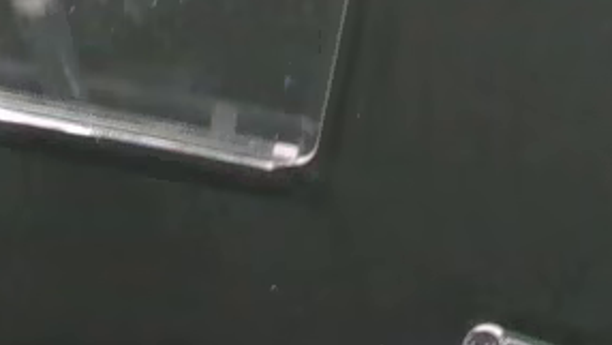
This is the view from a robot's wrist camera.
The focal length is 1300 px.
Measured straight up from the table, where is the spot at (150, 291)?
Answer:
0.0 cm
